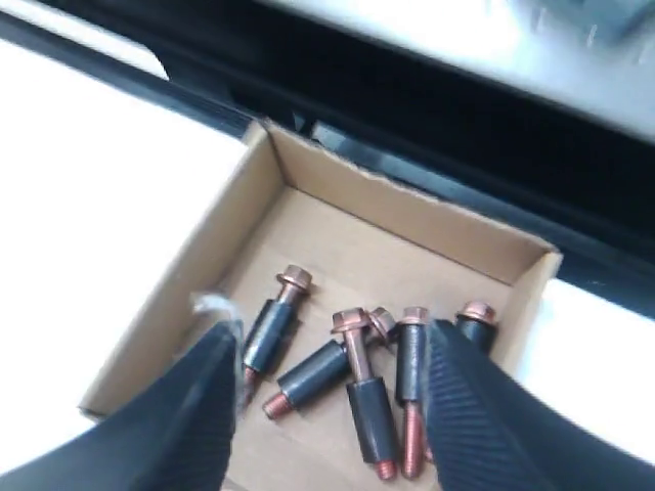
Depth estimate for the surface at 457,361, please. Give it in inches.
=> 3.6 in
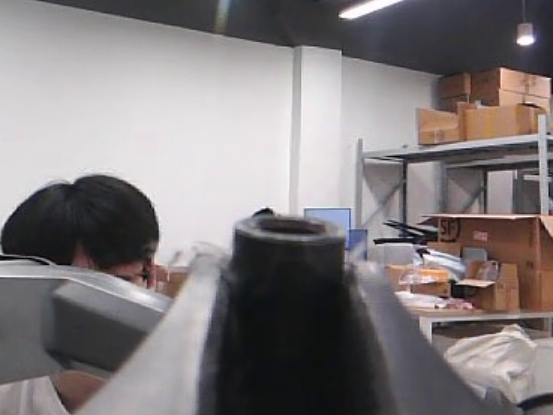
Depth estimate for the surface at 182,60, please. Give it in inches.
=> 168.2 in
